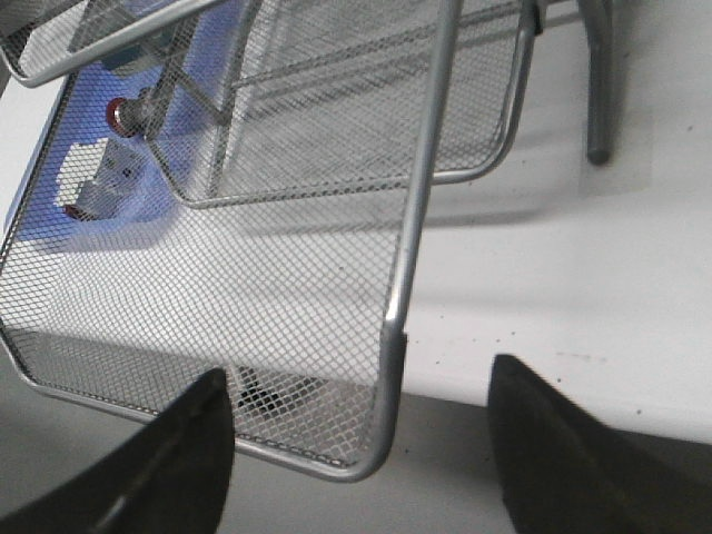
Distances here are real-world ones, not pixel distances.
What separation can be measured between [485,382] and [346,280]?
104mm

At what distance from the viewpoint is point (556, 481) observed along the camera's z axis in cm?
8.1

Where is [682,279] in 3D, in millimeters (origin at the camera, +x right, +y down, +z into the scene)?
(132, 10, 222)

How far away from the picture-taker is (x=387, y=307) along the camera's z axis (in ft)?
0.474

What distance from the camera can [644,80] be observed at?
0.261m

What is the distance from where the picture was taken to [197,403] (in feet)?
0.310

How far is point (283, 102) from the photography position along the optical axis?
411mm

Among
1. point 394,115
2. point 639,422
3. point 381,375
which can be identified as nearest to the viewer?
point 381,375

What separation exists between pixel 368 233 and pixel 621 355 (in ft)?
0.498

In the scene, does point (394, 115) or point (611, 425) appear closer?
point (611, 425)

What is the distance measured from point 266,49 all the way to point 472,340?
298mm

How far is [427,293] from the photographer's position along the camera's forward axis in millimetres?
287

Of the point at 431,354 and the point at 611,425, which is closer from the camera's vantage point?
the point at 611,425

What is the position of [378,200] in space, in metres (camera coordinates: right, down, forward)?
(0.016, -0.032, 0.330)

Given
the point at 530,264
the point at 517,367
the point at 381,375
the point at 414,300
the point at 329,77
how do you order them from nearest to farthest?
1. the point at 517,367
2. the point at 381,375
3. the point at 530,264
4. the point at 414,300
5. the point at 329,77

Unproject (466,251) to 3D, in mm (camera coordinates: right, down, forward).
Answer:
(59, -1, 283)

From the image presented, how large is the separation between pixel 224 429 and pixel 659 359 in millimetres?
183

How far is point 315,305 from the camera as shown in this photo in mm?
330

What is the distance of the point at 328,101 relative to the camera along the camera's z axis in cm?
38.1

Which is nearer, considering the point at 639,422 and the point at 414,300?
the point at 639,422

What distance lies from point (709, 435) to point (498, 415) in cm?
14.5

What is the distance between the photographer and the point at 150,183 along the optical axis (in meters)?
0.462

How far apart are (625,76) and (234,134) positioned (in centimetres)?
27.5
